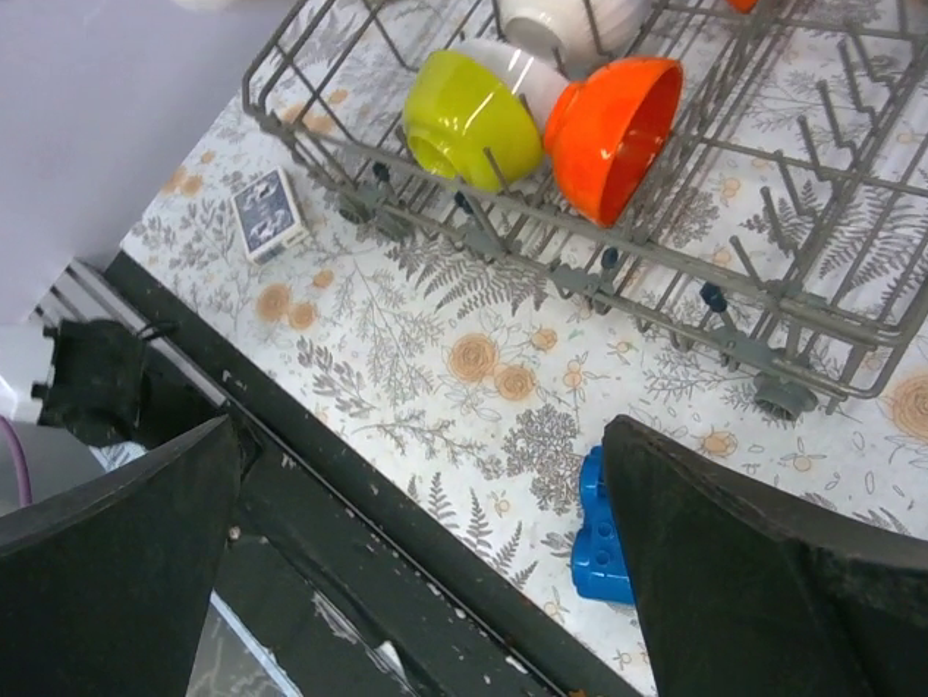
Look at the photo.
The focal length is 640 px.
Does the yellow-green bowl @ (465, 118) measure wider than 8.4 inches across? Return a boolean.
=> False
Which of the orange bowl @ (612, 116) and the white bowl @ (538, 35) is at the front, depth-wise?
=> The orange bowl is in front.
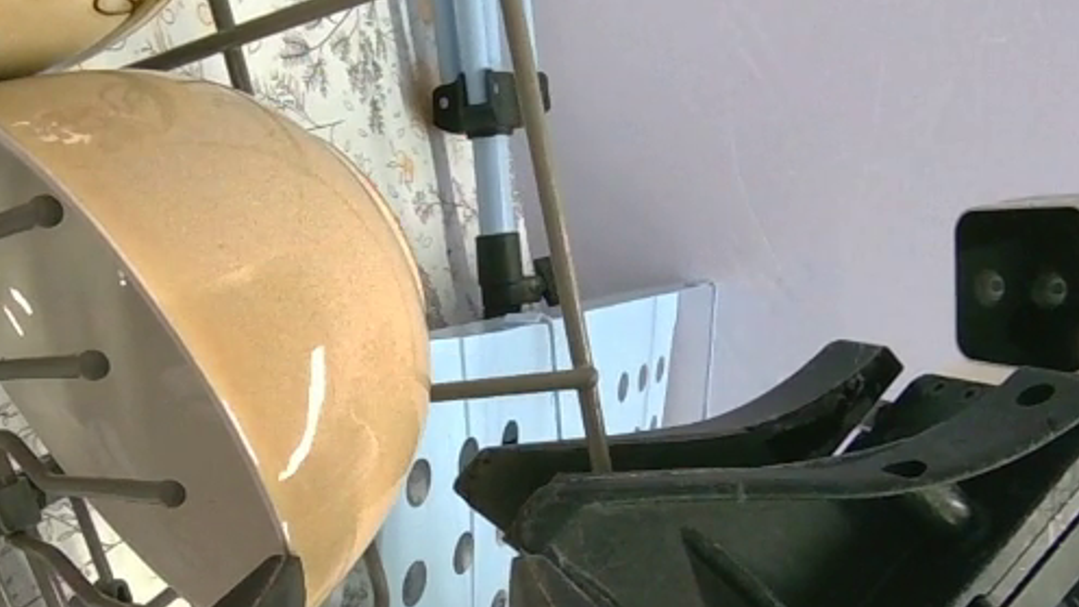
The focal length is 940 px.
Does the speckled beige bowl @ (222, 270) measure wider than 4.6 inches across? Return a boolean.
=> False
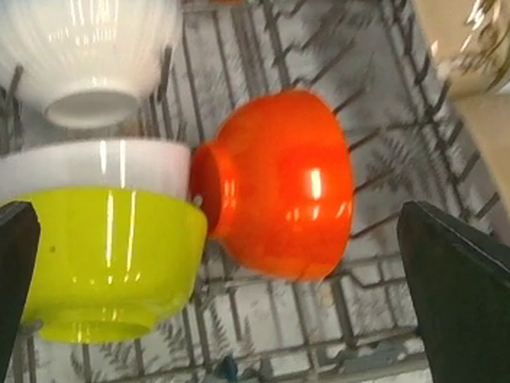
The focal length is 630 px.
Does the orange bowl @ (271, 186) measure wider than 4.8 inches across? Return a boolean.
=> False
